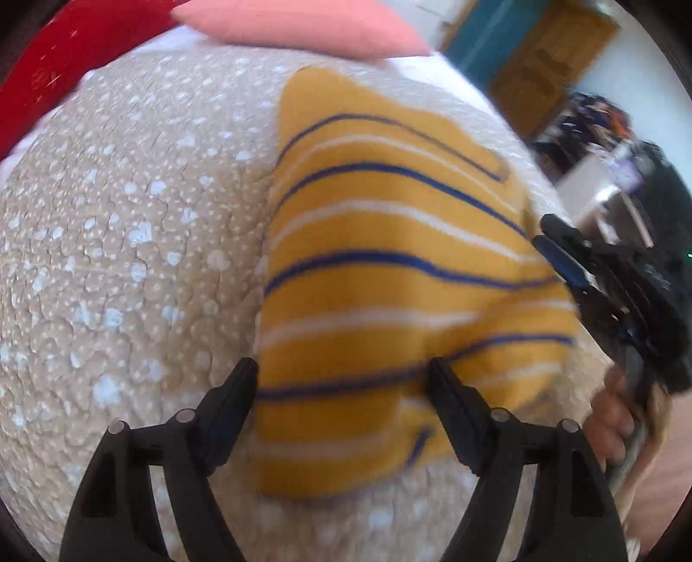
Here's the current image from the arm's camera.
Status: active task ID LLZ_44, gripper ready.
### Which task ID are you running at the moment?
LLZ_44

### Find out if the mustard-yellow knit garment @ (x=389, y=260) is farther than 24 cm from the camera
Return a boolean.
False

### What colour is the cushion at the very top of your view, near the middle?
Pink

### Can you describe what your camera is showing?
A folded, striped piece of clothing lies on a speckled bed cover with pillows behind it, while a person's hand holds a black gripper device on the right.

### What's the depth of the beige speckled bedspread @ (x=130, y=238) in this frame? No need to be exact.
13 cm

